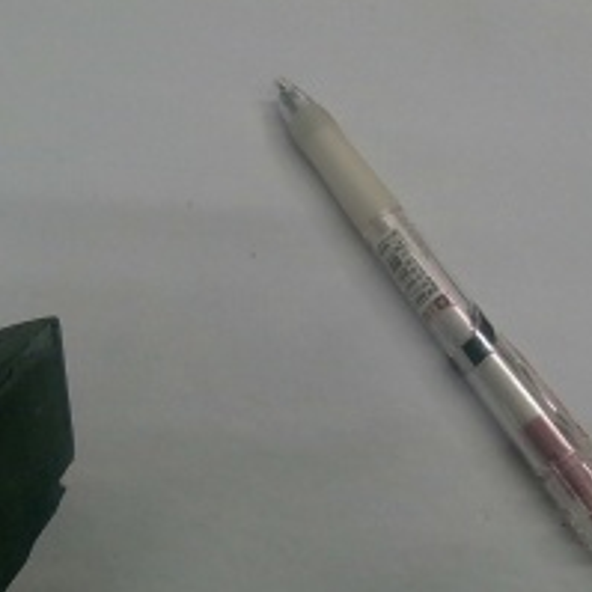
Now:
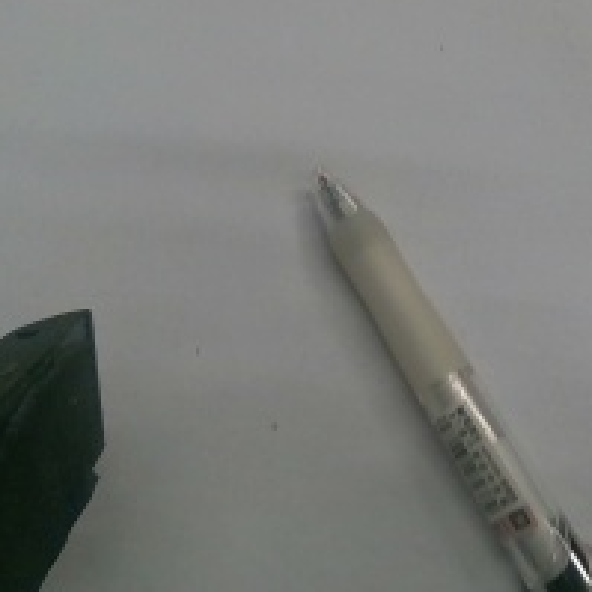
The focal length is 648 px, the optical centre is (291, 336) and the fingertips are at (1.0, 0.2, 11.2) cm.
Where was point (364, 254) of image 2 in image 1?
[315, 134]
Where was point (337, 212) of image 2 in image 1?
[292, 107]
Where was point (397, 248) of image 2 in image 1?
[342, 132]
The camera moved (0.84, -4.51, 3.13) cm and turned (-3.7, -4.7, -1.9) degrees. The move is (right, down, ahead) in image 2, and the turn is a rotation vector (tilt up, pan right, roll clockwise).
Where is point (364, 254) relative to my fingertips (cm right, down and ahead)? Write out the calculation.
In image 1: (315, 134)
Lens distortion: small
With the camera's turn undone = (315, 134) rotated by (3.7, 4.7, 1.9) degrees = (377, 87)
Disparity in y = 87 - 254 = -167 px
Pixels from centre = 87 - 336 = -249 px
Depth = (focal length × move down - pixels from centre × move ahead) / disparity = (648 × (-4.51) - (-249) × 3.13) / (-167) = (-2922.48 - (-779.37)) / (-167) = -2143.11 / (-167) = 12.8 cm
Right of the camera = (x - centre x) × depth / focal length = (364 - 291) × 12.8 / 648 = 1.4 cm
Down from the camera = (y - centre y) × depth / focal length = (254 - 336) × 12.8 / 648 = -1.6 cm
From the fingertips = (right, down, depth) - fingertips = (1.4, -1.6, 12.8) - (1.0, 0.2, 11.2) = (0.4, -1.8, 1.6) cm
Between the fingers? no
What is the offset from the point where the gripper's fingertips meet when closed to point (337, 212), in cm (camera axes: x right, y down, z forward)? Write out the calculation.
In image 1: (292, 107)
Lens distortion: small
With the camera's turn undone = (292, 107) rotated by (3.7, 4.7, 1.9) degrees = (355, 59)
Disparity in y = 59 - 212 = -153 px
Pixels from centre = 59 - 336 = -277 px
Depth = (focal length × move down - pixels from centre × move ahead) / disparity = (648 × (-4.51) - (-277) × 3.13) / (-153) = (-2922.48 - (-867.01)) / (-153) = -2055.47 / (-153) = 13.4 cm
Right of the camera = (x - centre x) × depth / focal length = (337 - 291) × 13.4 / 648 = 1.0 cm
Down from the camera = (y - centre y) × depth / focal length = (212 - 336) × 13.4 / 648 = -2.6 cm
From the fingertips = (right, down, depth) - fingertips = (1.0, -2.6, 13.4) - (1.0, 0.2, 11.2) = (0.0, -2.8, 2.2) cm
Between the fingers? no
